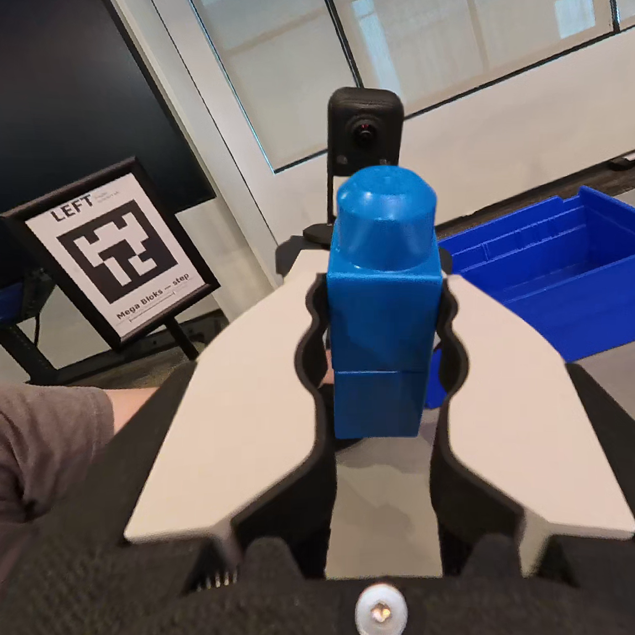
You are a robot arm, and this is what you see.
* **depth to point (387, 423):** 16 cm
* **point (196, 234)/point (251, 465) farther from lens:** point (196, 234)
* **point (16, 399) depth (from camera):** 43 cm
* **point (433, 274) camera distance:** 12 cm
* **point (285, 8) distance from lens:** 252 cm
